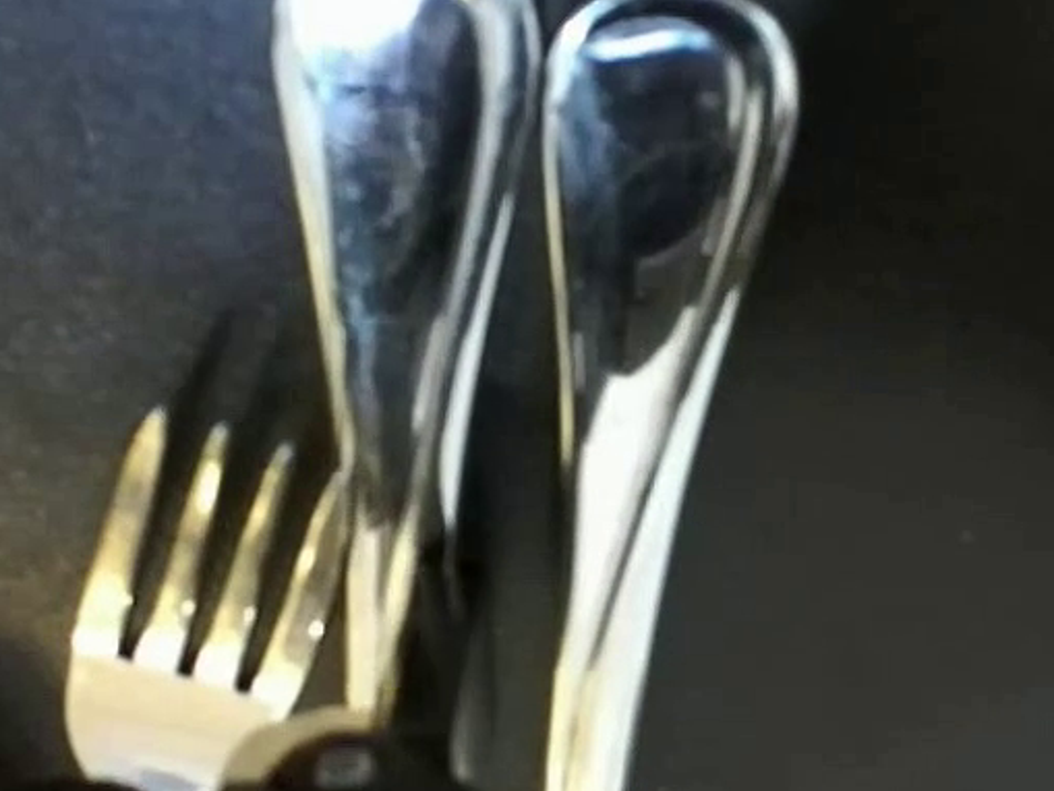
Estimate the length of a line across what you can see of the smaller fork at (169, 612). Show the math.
Physical span ≈ 2.6 cm
Edges: (83, 586), (314, 657)
Span in the image = √((314 - 83)² + (657 - 586)²) = 242 px
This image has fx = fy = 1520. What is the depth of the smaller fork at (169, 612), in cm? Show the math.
Distance from the camera = focal length · physical span / span in the image = 1520 · 2.6 / 242 = 16.3 cm
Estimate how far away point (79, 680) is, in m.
0.169
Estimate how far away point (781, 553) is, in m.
0.165
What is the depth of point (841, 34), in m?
0.138
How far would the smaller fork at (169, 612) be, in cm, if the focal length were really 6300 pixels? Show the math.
Distance from the camera = focal length · physical span / span in the image = 6300 · 2.6 / 242 = 67.7 cm
